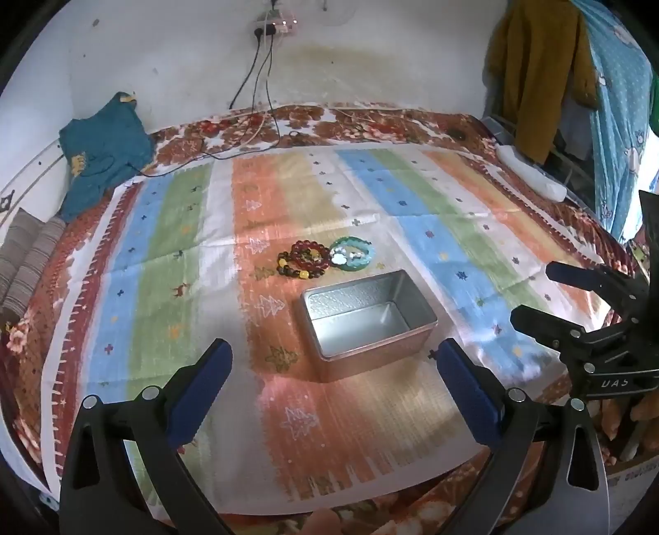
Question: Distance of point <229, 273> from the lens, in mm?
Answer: 374mm

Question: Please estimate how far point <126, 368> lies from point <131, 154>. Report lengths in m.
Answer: 0.773m

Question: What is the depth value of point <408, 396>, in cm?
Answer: 25.8cm

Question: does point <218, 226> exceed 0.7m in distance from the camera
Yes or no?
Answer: No

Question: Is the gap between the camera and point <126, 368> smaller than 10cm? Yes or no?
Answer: No

